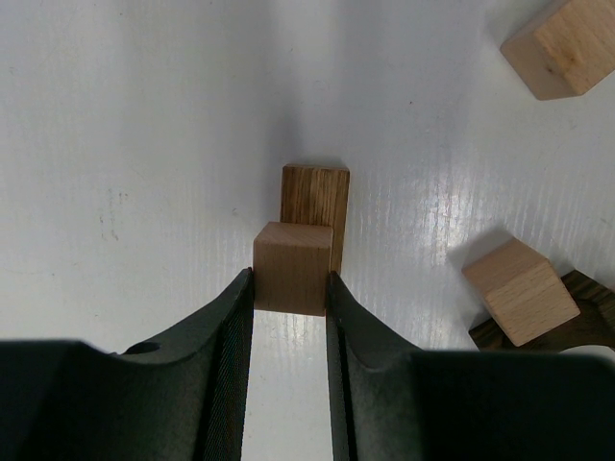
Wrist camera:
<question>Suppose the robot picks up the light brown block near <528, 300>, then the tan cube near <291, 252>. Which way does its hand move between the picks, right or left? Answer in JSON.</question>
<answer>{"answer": "left"}</answer>
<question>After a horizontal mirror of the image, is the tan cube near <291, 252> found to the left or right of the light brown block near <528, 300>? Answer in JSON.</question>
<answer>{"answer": "right"}</answer>
